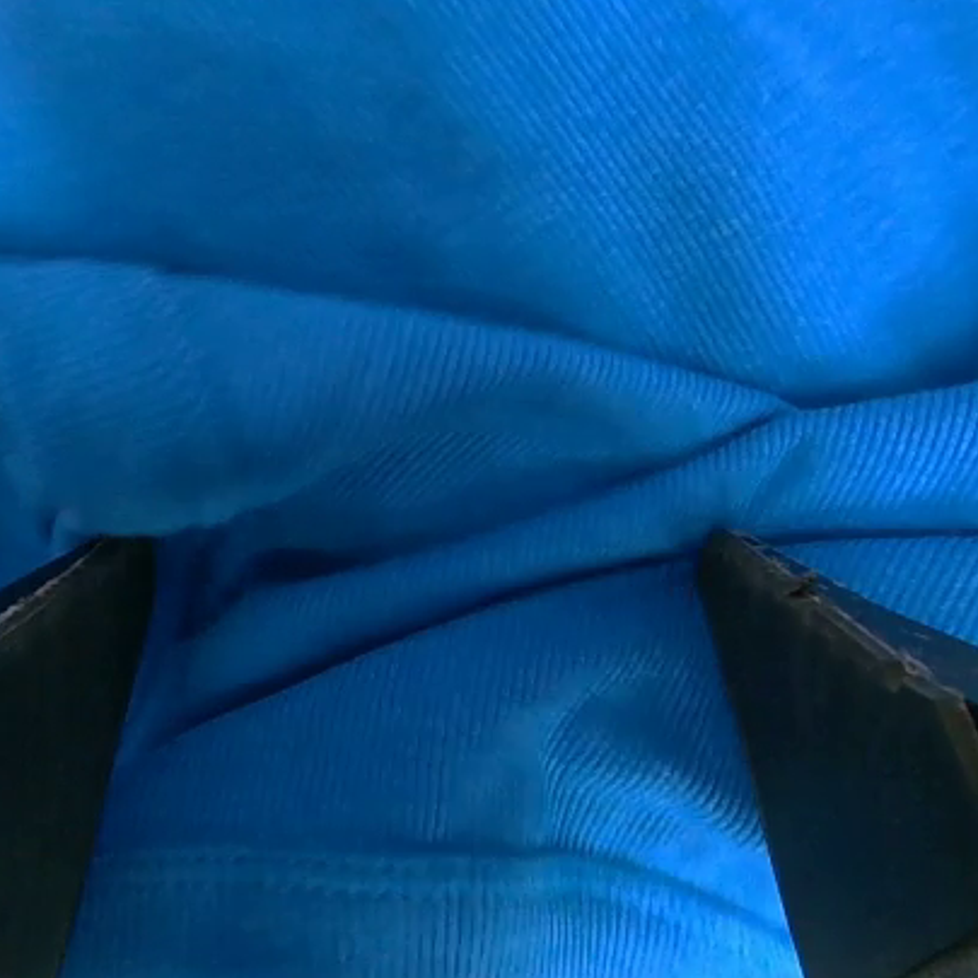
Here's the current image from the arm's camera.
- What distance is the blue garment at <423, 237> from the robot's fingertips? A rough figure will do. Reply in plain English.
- 5 centimeters in a straight line.
